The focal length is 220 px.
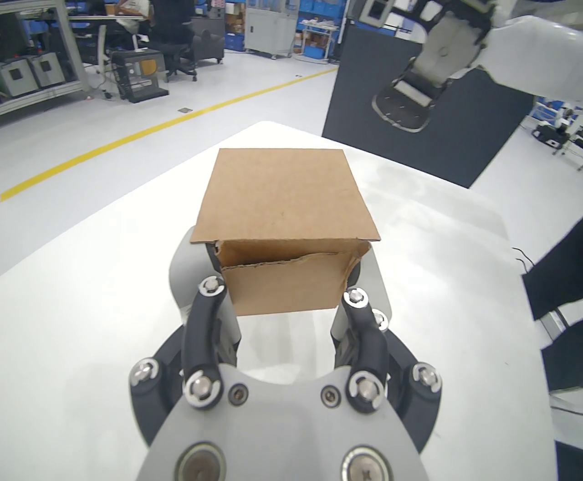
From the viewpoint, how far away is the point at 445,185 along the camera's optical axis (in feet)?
1.544

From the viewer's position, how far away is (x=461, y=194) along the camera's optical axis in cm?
45.4

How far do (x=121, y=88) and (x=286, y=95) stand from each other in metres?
2.035

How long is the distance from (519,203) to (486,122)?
204.6 cm

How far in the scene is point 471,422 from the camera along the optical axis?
0.179m

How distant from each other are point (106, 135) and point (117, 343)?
222.2 centimetres

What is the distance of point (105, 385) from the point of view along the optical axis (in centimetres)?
16.7

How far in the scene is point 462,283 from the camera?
29.0cm

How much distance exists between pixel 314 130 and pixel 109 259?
2.491m

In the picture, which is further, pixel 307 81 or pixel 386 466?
pixel 307 81

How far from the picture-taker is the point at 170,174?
0.372 meters

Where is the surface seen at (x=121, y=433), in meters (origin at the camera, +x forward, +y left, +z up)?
(0.148, 0.122, -0.142)

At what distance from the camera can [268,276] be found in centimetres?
11.0

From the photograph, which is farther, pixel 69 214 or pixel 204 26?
pixel 204 26

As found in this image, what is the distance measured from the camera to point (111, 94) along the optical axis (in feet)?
7.451

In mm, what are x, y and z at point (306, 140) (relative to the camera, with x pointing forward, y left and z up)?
(526, -54, 250)

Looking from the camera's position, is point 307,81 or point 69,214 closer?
point 69,214
